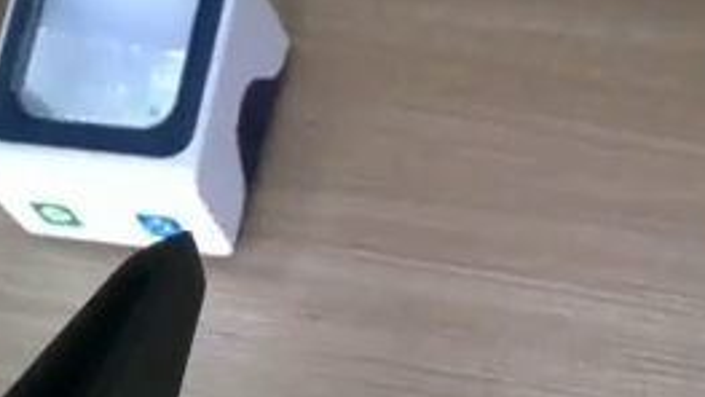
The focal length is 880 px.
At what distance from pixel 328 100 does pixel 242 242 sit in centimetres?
7.8

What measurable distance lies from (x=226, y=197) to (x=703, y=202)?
198 mm

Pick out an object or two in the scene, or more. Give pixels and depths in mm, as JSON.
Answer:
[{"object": "white barcode scanner", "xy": [124, 87], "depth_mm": 357}]

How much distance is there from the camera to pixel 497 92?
0.39 metres

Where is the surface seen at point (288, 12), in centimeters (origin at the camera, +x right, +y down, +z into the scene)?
(-2.9, -8.7, 43.4)

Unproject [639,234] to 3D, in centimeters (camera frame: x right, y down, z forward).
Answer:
(11.9, 1.4, 35.0)

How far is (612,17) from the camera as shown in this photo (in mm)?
405

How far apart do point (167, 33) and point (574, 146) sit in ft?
0.57

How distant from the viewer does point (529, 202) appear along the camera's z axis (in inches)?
14.39

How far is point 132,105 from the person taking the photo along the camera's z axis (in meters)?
0.35

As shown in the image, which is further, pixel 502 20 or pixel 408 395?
pixel 502 20

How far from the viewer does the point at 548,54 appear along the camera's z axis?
1.314ft

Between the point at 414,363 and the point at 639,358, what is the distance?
0.09 m

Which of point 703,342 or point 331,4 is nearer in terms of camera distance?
point 703,342

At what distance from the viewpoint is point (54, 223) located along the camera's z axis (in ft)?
1.23

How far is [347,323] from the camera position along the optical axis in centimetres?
35.1

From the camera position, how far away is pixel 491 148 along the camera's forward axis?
381 millimetres
